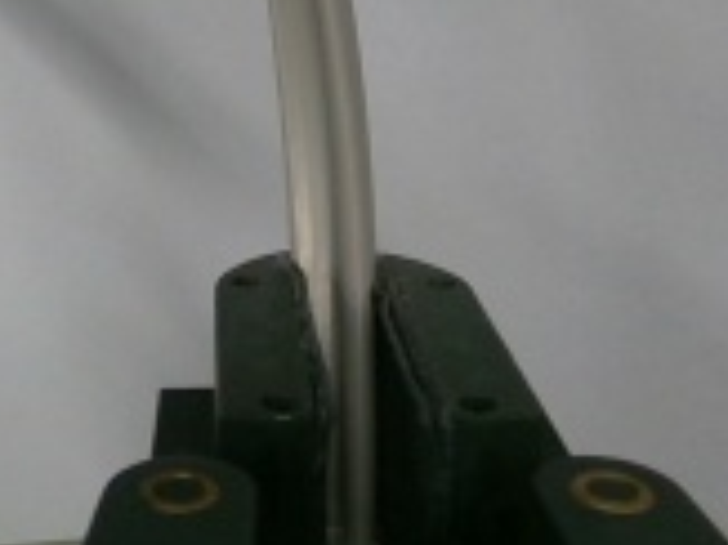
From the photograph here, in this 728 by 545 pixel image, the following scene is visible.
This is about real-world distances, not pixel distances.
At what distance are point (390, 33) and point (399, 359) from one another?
0.338 feet

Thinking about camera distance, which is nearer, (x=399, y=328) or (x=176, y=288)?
(x=399, y=328)

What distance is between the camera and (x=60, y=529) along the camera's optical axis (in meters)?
0.145

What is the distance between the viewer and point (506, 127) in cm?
16.9

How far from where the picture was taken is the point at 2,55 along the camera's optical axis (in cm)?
17.4

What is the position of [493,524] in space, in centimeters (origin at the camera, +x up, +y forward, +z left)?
(-1.9, 7.6, -1.0)

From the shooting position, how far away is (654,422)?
0.500ft

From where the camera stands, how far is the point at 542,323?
15.8 centimetres

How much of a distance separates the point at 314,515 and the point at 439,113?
10.5 cm

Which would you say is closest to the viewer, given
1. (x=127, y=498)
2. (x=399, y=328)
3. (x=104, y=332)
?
(x=127, y=498)

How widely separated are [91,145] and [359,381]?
0.315ft

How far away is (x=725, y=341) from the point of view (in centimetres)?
15.7

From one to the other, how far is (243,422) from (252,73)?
110mm

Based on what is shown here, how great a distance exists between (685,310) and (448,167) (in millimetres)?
44

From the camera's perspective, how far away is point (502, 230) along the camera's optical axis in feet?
0.535

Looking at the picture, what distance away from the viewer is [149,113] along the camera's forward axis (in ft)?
0.558

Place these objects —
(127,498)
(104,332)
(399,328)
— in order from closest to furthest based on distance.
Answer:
(127,498)
(399,328)
(104,332)

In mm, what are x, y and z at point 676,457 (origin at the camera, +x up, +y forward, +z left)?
(-28, 151, -46)

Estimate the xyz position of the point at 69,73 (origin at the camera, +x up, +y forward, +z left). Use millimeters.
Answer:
(36, 173, 54)

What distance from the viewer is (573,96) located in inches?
6.74

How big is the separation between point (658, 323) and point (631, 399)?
13 millimetres

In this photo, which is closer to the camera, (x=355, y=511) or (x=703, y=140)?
(x=355, y=511)
